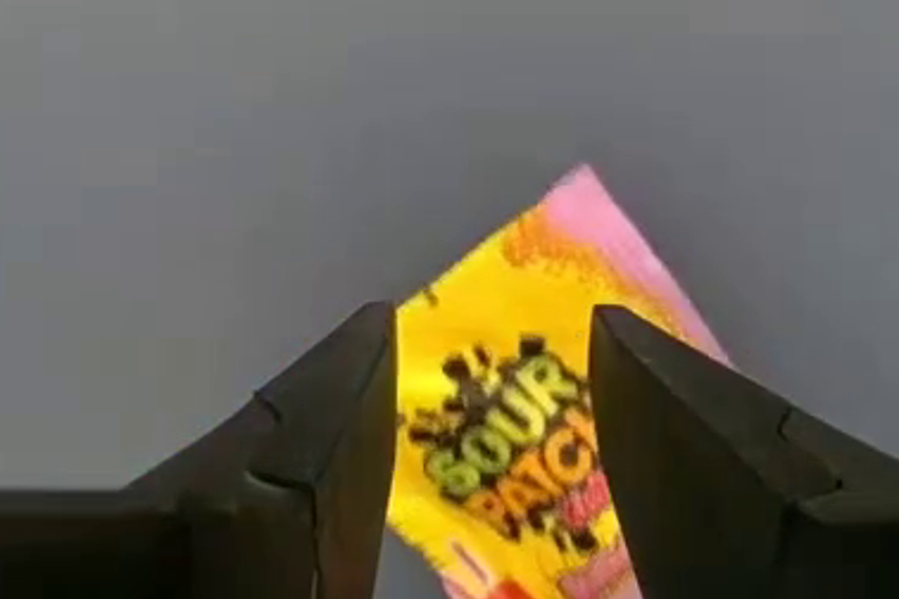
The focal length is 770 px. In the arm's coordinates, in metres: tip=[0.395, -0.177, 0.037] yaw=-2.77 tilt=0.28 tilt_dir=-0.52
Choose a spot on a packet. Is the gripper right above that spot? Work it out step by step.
Packet: pixel (493, 410)
Where the gripper would land: (516, 284)
Error right in the image: about -0.004 m
Error up in the image: about -0.023 m
Image right, in the arm's axes = (cos(yaw), sin(yaw)) = (cos(-2.77), sin(-2.77)) = (-0.932, -0.363)
Image up, in the arm's axes = (-sin(yaw), cos(yaw)) = (0.363, -0.932)
Move = error right * image right + error up * image up = -0.004 * (-0.932, -0.363) + (-0.023) * (0.363, -0.932) = (-0.005, 0.023) m
New position = tip + move = (0.395, -0.177) + (-0.005, 0.023) = (0.390, -0.154) m
Length of the move = sqrt((-0.005)^2 + 0.023^2) = 0.024 m
Lined up (within 0.02 m)? 0.024 >= 0.02, so no
